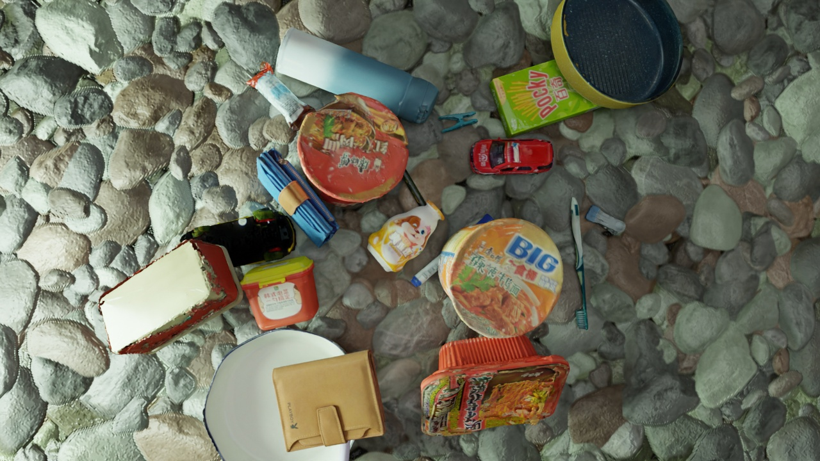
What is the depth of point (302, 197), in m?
0.749
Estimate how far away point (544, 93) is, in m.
0.835
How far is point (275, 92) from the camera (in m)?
0.800
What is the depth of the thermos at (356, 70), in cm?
80.7
